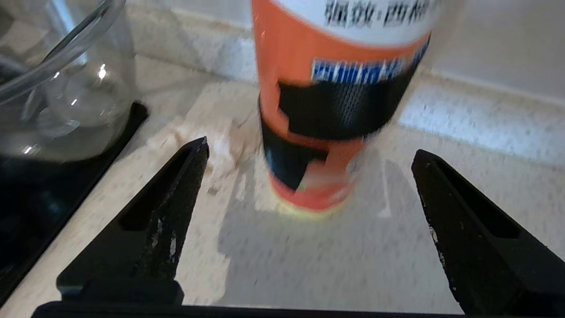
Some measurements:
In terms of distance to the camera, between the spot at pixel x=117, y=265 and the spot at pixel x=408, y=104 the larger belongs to the spot at pixel x=408, y=104.
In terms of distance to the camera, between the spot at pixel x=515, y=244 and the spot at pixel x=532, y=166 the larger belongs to the spot at pixel x=532, y=166.
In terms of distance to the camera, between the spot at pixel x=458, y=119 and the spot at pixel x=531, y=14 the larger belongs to the spot at pixel x=458, y=119.
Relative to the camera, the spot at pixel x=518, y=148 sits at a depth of 20 centimetres.
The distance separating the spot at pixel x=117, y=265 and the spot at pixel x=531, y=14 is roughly 23 centimetres.
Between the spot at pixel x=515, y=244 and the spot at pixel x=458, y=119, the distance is 16 centimetres.
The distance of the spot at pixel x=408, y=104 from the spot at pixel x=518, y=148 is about 8 centimetres.
